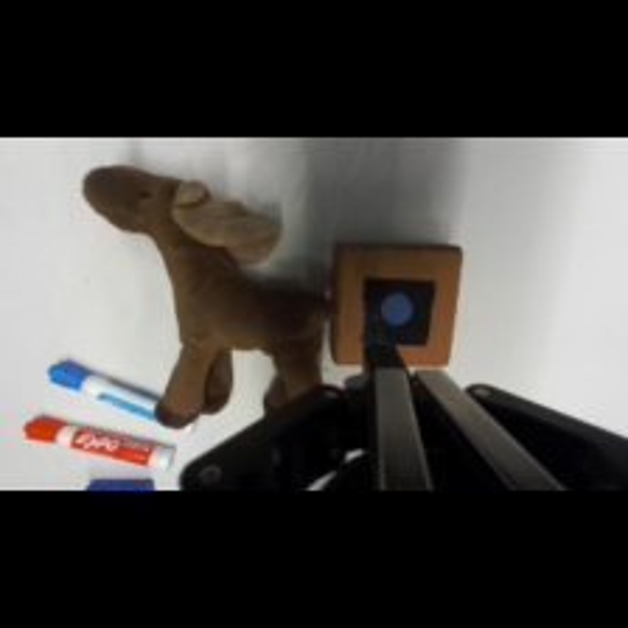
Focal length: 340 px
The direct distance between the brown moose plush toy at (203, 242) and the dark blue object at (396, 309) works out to 139 millimetres.
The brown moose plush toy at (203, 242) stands 70 millimetres high.
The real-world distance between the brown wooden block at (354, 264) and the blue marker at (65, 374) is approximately 245 millimetres.
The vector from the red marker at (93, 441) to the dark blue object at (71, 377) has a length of 60 millimetres.
